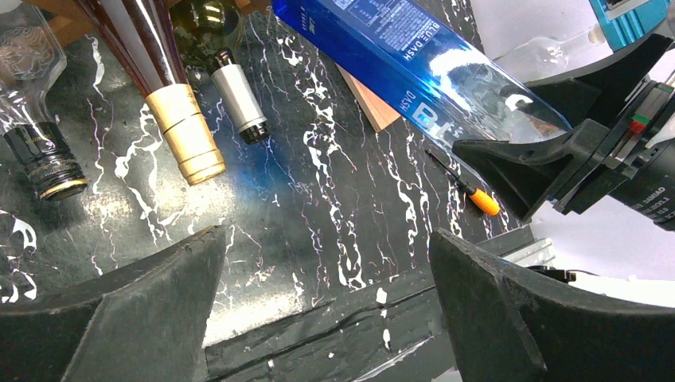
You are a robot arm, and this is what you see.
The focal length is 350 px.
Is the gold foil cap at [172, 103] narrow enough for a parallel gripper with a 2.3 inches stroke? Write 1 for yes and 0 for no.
1

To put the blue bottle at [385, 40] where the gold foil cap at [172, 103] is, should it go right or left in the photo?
left

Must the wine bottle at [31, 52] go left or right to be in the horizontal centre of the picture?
right

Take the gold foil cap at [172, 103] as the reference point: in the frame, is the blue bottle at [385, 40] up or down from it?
up

